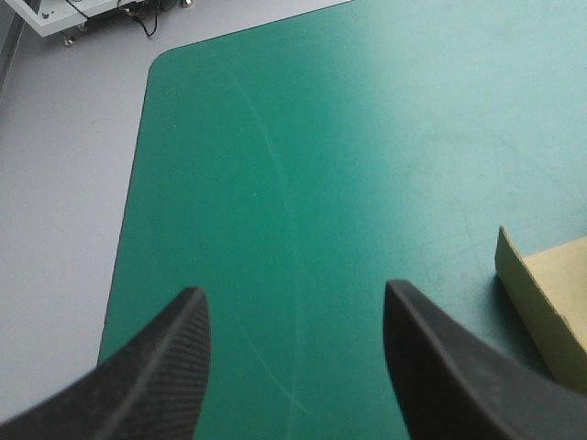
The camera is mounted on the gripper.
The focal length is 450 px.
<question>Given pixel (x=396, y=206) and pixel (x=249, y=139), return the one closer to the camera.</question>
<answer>pixel (x=396, y=206)</answer>
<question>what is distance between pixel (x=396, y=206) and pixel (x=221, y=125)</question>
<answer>about 238 mm</answer>
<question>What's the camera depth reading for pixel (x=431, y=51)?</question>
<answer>about 519 mm</answer>
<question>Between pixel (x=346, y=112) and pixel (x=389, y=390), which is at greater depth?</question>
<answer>pixel (x=346, y=112)</answer>
